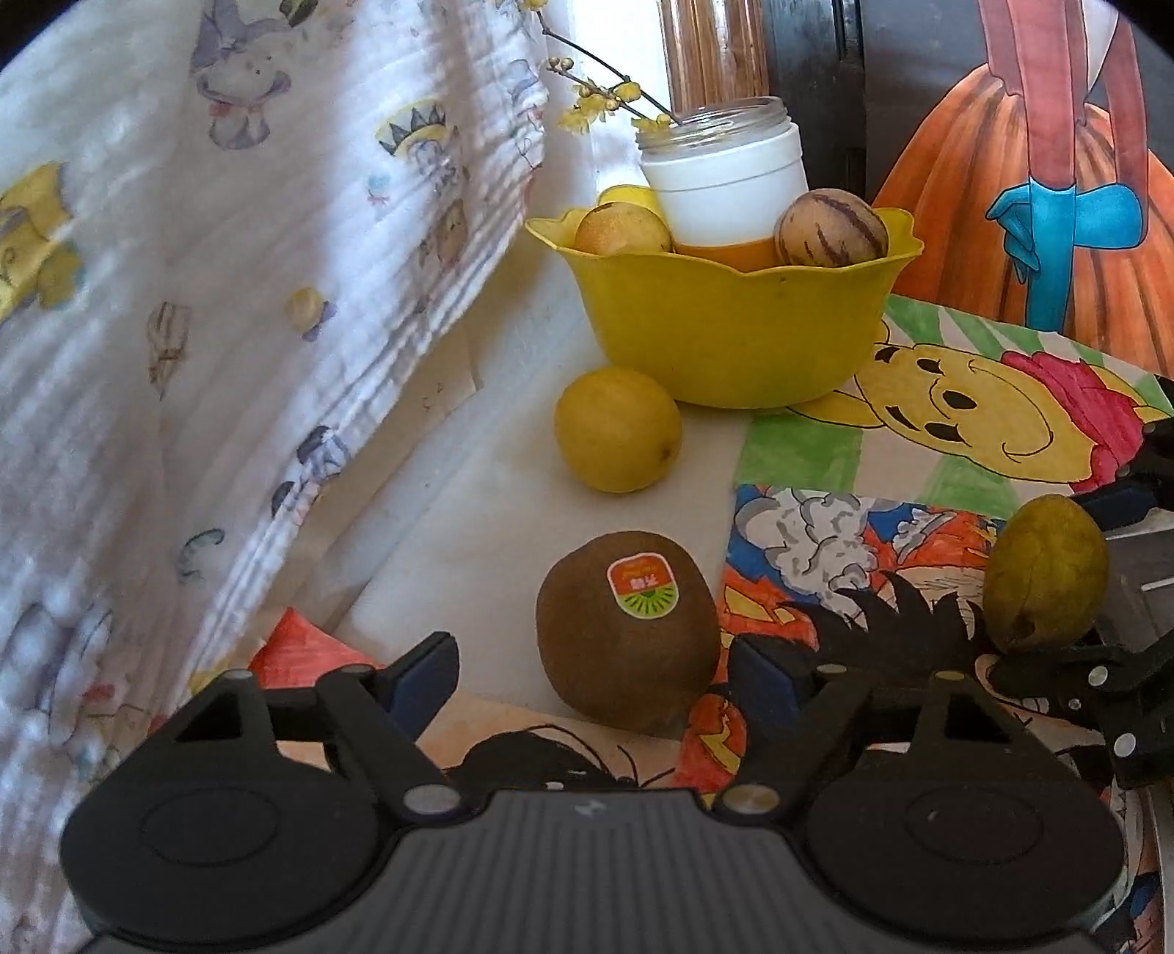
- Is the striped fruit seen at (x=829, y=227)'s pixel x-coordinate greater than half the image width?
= yes
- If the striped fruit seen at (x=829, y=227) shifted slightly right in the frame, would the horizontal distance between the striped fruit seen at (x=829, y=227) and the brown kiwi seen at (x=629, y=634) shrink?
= no
